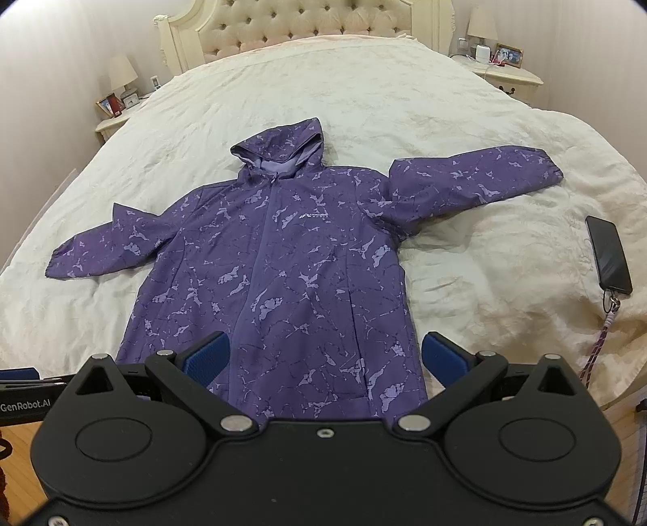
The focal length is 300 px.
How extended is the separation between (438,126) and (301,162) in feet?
1.12

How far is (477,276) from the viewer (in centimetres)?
39.5

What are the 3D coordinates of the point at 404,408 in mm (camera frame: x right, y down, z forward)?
(88, 160, 313)

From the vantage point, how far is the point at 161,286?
0.45 metres

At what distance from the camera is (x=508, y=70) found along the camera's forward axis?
1.27 meters

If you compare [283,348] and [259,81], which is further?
[259,81]

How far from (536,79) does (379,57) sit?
3.417 ft

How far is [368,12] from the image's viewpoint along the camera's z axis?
1243mm

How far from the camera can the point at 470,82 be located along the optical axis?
2.904 ft

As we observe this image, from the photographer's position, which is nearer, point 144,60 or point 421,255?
point 421,255

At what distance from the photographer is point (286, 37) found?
4.467 feet

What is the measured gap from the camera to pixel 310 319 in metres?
0.39

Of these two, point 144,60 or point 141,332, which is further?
point 144,60

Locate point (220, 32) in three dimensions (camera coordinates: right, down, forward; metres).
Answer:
(-0.635, -1.400, 1.277)

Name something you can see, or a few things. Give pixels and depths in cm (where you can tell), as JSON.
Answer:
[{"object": "tufted headboard", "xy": [307, 24], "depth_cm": 130.4}, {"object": "black phone", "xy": [608, 255]}]

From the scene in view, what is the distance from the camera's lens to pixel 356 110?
2.665ft

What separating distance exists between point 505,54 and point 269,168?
1754 mm

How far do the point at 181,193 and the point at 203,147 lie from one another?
0.717 feet
